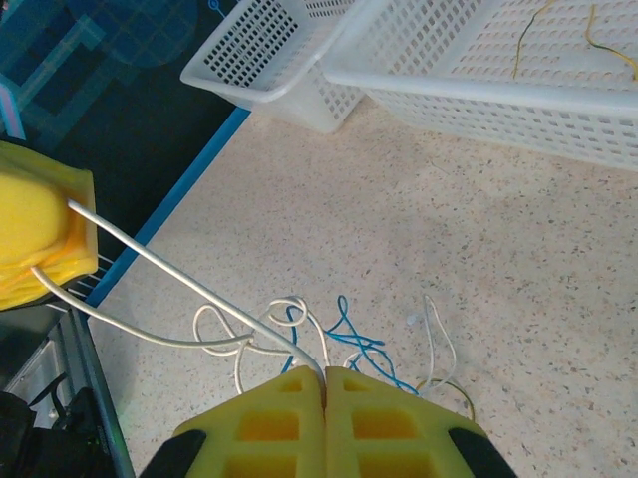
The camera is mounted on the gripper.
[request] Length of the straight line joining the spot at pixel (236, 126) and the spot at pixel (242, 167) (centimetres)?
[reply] 13.6 centimetres
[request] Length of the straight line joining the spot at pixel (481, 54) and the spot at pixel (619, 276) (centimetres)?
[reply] 26.6 centimetres
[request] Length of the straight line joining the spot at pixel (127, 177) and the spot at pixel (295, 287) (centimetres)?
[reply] 41.6 centimetres
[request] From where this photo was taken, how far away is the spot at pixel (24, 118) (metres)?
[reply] 0.536 metres
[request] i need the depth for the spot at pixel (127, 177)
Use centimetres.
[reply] 64.1 centimetres
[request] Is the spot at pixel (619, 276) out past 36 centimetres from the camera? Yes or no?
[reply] No
